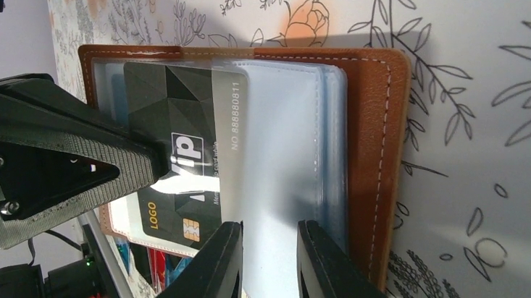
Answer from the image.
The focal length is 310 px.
1. Should the hand be moved left or right to match up with the card holder near (376, 66)? Answer in a sentence.
To reach the card holder near (376, 66), the hand has to go right.
2. in my own camera frame should I move up or down so I'm pointing straight at the card holder near (376, 66)
Answer in a sentence.
Seen from the hand camera, aiming at the card holder near (376, 66) calls for a shift up.
